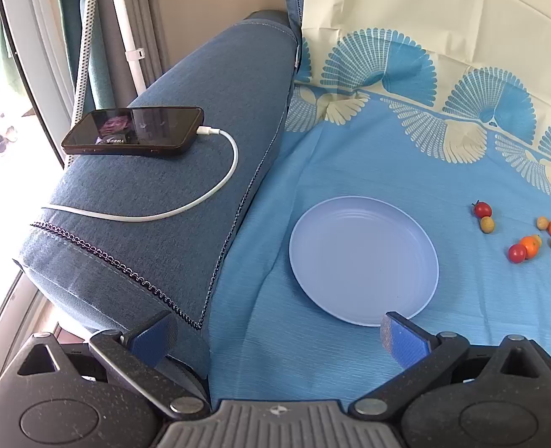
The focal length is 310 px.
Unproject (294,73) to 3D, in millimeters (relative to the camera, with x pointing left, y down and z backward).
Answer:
(-38, -309, -590)

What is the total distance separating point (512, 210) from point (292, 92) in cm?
48.3

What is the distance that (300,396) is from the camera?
0.27 metres

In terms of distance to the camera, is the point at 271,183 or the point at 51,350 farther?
the point at 271,183

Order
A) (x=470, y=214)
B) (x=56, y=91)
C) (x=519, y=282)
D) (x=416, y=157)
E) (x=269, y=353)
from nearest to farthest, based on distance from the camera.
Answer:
(x=269, y=353) < (x=519, y=282) < (x=470, y=214) < (x=416, y=157) < (x=56, y=91)

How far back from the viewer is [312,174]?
475 millimetres

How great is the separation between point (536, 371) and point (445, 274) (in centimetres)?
34.4

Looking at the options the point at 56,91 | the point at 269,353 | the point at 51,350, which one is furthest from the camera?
the point at 56,91

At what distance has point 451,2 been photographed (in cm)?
44.4

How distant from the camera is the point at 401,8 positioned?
485mm

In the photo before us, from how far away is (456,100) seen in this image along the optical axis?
0.56m

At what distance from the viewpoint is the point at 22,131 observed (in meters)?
0.74

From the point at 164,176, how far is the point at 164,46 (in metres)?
0.81

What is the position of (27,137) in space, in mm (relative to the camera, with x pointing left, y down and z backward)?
(816, -295, -765)

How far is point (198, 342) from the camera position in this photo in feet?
0.90

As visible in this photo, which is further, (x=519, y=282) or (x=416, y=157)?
(x=416, y=157)

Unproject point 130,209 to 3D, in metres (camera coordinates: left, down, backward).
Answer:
(0.119, -0.013, -0.238)

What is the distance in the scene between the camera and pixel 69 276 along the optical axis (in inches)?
7.61

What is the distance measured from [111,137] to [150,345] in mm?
249

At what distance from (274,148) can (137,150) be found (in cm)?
26.7

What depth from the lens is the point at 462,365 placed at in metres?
0.08

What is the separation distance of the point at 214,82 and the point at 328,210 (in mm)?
228

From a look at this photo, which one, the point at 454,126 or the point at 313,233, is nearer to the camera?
the point at 313,233
